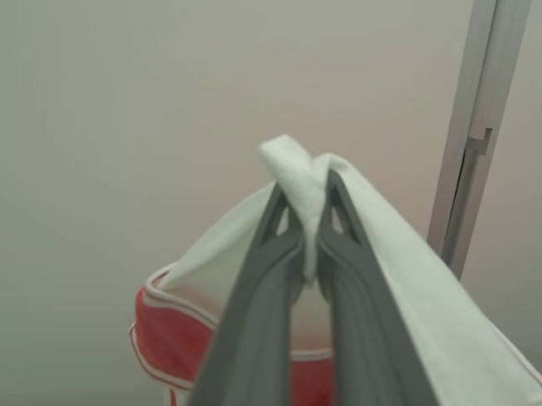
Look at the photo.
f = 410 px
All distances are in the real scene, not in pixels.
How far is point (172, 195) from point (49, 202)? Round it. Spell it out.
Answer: thirteen centimetres
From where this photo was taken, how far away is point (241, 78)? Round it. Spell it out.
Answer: forty-two centimetres
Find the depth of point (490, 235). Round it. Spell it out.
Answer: fifty-two centimetres
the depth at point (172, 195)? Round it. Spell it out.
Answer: forty-seven centimetres
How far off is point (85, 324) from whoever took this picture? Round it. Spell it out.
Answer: fifty-four centimetres
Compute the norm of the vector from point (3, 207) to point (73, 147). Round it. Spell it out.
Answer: eleven centimetres
